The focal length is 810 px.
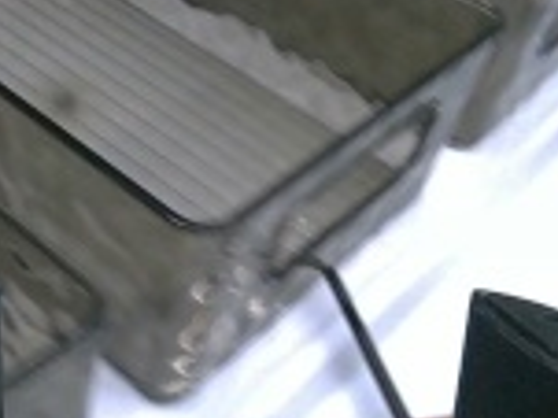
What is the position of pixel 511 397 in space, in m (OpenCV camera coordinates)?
(0.025, 0.021, 0.090)

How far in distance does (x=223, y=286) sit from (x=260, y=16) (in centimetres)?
17.4

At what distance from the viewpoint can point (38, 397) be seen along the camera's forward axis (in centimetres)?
15.4

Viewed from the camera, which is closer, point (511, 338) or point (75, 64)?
point (511, 338)

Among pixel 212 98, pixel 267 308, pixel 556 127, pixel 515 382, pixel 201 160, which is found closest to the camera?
pixel 515 382

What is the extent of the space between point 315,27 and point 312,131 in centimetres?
4.1

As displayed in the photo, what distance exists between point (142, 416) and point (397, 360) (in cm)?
8.7

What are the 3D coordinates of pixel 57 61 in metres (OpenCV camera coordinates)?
(-0.097, -0.064, 0.348)

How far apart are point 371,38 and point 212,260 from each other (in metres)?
0.162

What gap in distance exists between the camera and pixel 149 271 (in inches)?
7.89

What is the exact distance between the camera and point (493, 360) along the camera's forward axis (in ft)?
0.308

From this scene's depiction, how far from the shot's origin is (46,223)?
0.223m

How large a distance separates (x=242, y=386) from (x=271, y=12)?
16.9cm

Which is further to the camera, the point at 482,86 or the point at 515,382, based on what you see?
the point at 482,86

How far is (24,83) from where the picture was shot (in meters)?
0.334

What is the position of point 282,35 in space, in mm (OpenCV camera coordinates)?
(0, -71, 347)

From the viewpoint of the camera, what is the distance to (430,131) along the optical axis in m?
0.282

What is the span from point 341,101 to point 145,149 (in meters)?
0.084

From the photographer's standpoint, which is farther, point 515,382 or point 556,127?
point 556,127

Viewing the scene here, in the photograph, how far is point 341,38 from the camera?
0.334m

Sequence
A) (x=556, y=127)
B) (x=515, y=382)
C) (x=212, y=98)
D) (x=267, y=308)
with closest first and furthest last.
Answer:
(x=515, y=382), (x=267, y=308), (x=212, y=98), (x=556, y=127)

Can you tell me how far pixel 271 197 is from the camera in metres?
0.197

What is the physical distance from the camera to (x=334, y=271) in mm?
276
